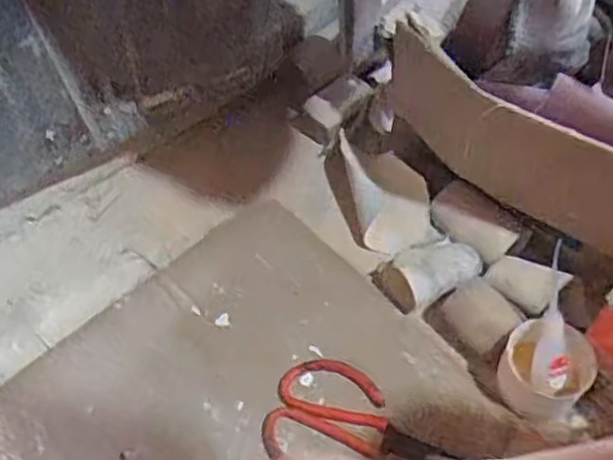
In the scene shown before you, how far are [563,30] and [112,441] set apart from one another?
49.9cm

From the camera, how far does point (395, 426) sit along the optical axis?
0.537 metres

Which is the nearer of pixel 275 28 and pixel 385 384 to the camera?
pixel 385 384

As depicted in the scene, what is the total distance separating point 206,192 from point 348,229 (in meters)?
0.145

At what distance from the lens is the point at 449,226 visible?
0.628 metres

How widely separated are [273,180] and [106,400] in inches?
10.21

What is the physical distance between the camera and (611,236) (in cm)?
54.2

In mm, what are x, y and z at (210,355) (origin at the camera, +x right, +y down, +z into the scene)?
(-81, 106, 579)

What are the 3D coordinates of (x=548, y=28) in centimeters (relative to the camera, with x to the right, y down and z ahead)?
(20.2, -16.9, 57.3)

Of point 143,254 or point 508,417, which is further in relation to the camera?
point 143,254

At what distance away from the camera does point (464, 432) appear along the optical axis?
1.754ft

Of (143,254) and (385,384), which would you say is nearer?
(385,384)

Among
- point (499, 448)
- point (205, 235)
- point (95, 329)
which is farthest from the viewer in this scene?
point (205, 235)

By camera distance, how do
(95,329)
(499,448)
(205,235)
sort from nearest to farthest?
(499,448), (95,329), (205,235)

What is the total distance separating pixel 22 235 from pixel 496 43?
47.0 cm

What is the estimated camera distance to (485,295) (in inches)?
22.78

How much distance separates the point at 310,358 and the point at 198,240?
16.4 centimetres

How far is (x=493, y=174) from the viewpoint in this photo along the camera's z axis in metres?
0.577

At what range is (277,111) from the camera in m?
0.684

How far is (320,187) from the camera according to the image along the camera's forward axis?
67.7 cm

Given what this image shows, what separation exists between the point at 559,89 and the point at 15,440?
1.661 feet

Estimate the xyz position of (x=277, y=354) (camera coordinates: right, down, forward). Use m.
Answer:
(-0.024, 0.105, 0.577)

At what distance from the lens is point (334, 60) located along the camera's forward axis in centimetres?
71.2
